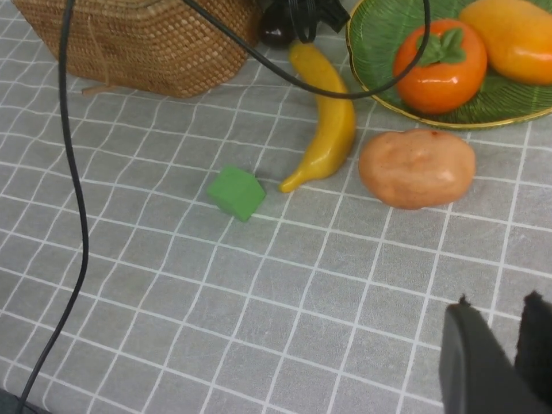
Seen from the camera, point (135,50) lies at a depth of 0.56 m.
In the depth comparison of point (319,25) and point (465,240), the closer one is point (465,240).
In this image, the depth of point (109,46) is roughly 0.58 m.
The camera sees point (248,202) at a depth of 0.49 m.
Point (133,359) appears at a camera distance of 0.46 m.
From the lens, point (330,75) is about 0.52 m away.
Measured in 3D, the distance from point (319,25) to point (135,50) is 0.21 m.
